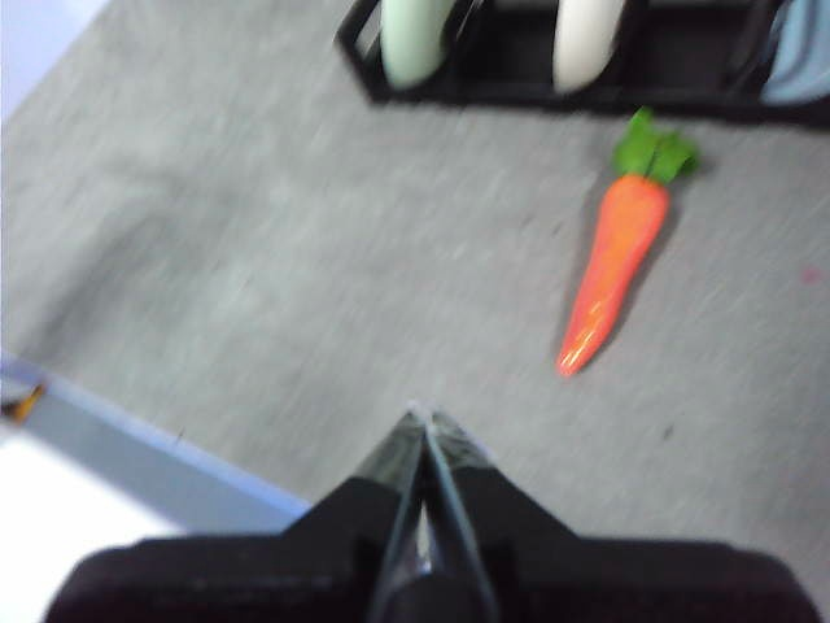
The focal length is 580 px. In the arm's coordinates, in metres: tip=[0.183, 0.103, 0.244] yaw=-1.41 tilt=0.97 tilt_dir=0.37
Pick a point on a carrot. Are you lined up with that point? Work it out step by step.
Carrot: pixel (650, 158)
Going straight down, the gripper lands at: (540, 577)
Error right in the image ~ 0.101 m
Error up in the image ~ 0.239 m
Image right, in the arm's axes = (cos(yaw), sin(yaw)) = (cos(-1.41), sin(-1.41)) = (0.160, -0.987)
Image up, in the arm's axes = (-sin(yaw), cos(yaw)) = (0.987, 0.160)
Move = error right * image right + error up * image up = 0.101 * (0.160, -0.987) + 0.239 * (0.987, 0.160) = (0.252, -0.061) m
Target = tip + move = (0.183, 0.103) + (0.252, -0.061) = (0.435, 0.042) m
Distance to move = sqrt(0.252**2 + (-0.061)**2) = 0.259 m
Lined up (within 0.02 m)? 0.259 >= 0.02, so no
